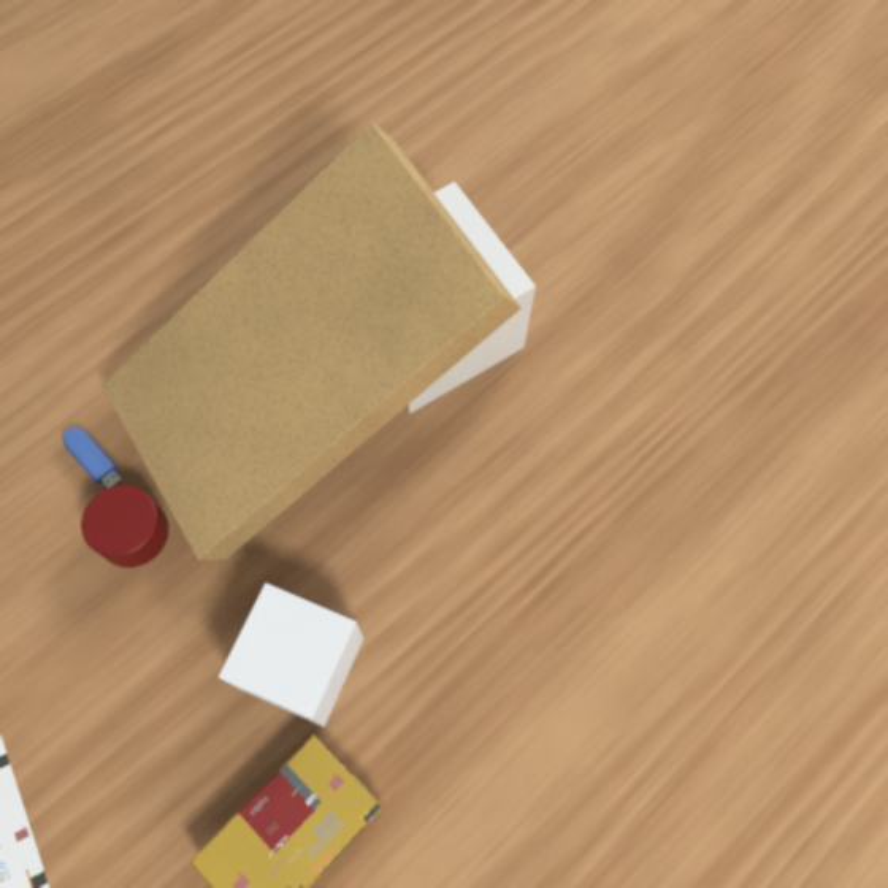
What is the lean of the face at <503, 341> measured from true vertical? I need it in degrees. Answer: 0
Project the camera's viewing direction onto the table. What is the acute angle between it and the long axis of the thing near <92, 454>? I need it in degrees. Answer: 45
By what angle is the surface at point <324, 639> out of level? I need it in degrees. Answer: 0
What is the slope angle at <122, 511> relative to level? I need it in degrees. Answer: 0
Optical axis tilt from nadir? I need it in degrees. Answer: 21
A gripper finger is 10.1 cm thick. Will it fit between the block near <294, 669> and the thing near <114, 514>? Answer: No
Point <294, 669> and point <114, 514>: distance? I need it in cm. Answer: 12.2
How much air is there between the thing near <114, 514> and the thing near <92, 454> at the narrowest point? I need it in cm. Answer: 0.8
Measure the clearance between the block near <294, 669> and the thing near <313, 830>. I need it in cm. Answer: 0.5
